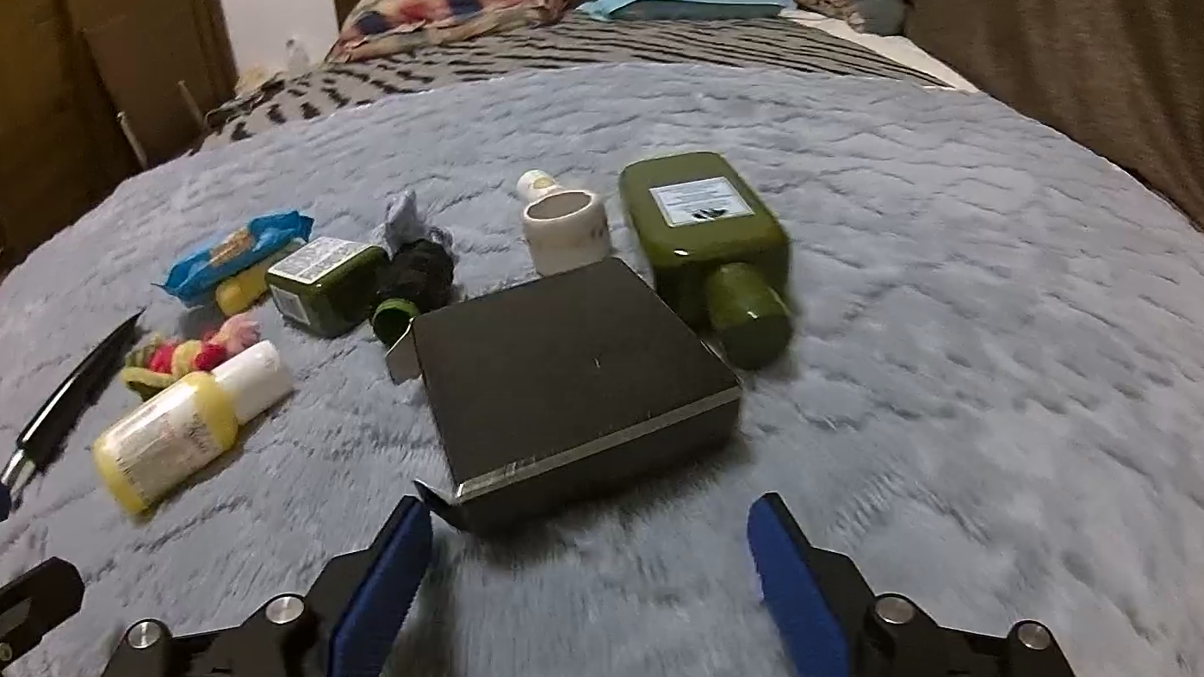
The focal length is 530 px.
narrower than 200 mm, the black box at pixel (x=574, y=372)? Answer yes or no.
Yes
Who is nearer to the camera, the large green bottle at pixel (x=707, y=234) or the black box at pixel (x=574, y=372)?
The black box
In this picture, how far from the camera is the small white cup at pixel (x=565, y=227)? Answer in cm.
Around 20.3 cm
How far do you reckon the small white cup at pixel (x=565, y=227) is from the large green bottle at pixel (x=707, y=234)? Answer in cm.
Around 6.0 cm
